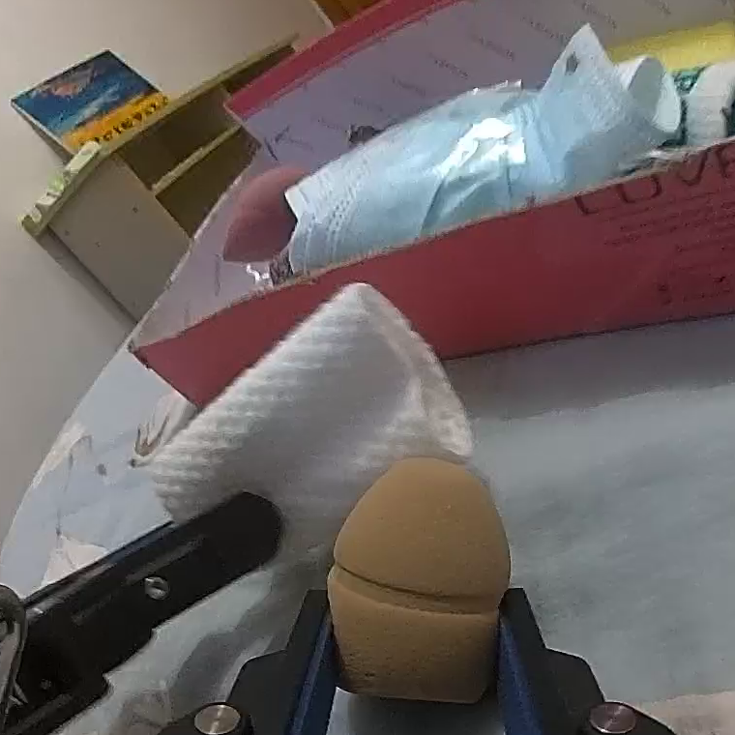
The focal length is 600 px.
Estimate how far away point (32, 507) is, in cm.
32.3
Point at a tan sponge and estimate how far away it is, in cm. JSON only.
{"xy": [419, 578], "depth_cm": 10.4}
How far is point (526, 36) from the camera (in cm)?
22.3
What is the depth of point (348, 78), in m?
0.27
